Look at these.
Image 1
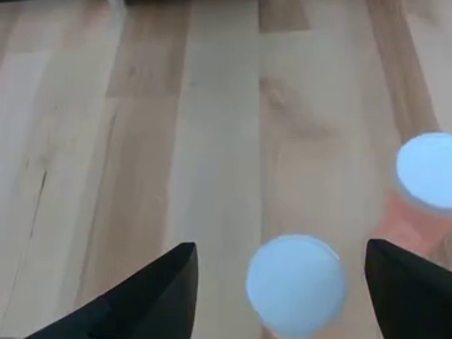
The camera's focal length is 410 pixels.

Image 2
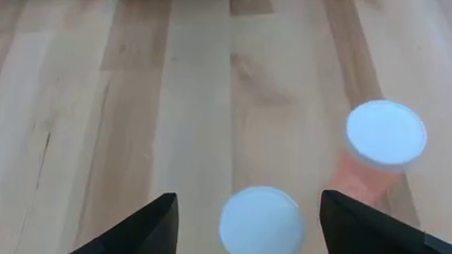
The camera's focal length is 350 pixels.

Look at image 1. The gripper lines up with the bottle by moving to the right.
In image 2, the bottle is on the right.
